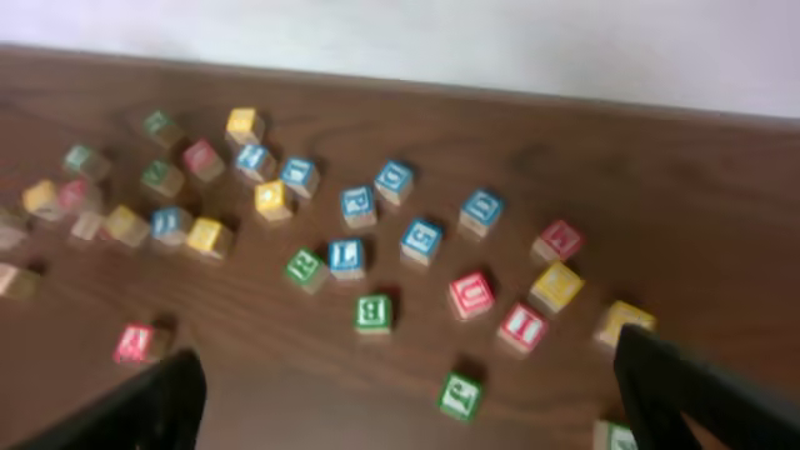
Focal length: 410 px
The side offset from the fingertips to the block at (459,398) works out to 51 mm right.
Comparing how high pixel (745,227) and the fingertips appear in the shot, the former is higher.
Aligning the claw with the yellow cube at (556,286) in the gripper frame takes 139 mm right and 126 mm down.
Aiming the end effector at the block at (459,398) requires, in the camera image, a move down.
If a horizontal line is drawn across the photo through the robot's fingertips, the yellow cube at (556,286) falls above it.
